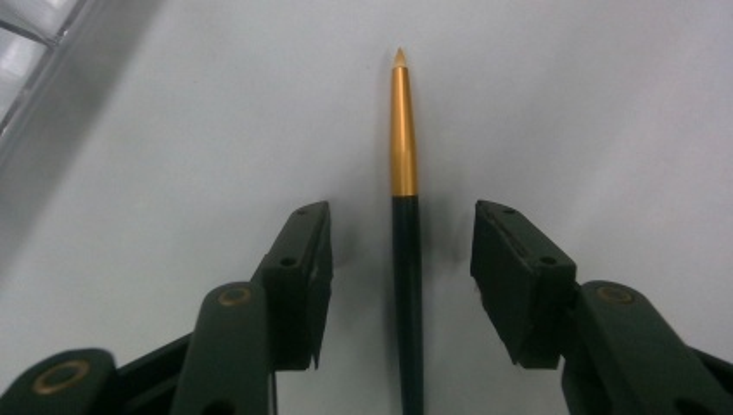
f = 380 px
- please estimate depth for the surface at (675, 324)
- Approximately 124 millimeters
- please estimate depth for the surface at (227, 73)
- Approximately 106 millimeters
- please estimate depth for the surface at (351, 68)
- Approximately 108 millimeters
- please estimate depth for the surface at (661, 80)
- Approximately 114 millimeters
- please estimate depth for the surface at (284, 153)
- Approximately 110 millimeters
